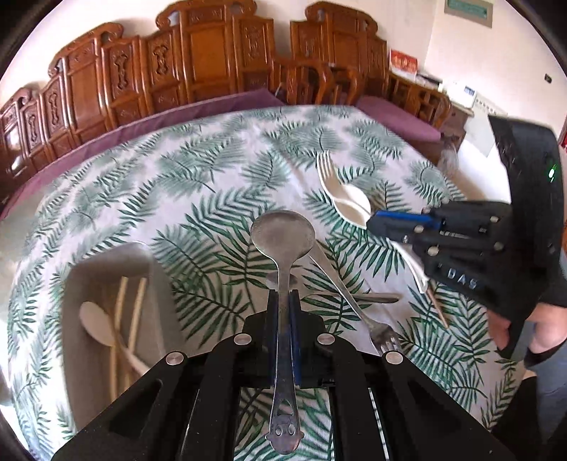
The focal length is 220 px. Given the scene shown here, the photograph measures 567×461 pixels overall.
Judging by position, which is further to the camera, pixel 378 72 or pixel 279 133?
pixel 378 72

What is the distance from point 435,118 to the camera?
91.9 centimetres

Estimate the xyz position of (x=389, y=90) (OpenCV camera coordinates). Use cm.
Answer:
(71.3, -96.3, 113.7)

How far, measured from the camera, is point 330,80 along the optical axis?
578 mm

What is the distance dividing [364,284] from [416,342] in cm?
8.8

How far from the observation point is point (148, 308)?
0.597ft

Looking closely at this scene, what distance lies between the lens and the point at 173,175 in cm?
32.5

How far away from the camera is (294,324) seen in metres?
0.09

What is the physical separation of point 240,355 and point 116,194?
37.0 centimetres

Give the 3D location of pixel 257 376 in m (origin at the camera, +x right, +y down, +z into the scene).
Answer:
(-0.009, 0.051, 0.064)

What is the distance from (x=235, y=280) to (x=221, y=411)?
0.17 meters

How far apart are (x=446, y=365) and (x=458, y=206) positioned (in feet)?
0.55

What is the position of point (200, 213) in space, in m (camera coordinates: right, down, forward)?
(-0.107, -0.023, 0.272)

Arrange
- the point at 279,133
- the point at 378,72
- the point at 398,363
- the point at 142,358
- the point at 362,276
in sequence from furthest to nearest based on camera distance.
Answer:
the point at 378,72 > the point at 279,133 > the point at 362,276 > the point at 142,358 > the point at 398,363

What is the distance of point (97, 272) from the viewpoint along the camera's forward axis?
6.64 inches

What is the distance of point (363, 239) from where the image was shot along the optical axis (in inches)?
10.11

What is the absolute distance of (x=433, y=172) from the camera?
392 millimetres

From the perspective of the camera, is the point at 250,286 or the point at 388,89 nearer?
the point at 250,286

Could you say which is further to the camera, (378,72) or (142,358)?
(378,72)

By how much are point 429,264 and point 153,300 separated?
0.625 feet

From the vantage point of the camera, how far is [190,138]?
411mm

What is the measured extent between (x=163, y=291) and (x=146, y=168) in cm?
28.2

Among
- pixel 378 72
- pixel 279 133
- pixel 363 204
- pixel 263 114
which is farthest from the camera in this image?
pixel 378 72
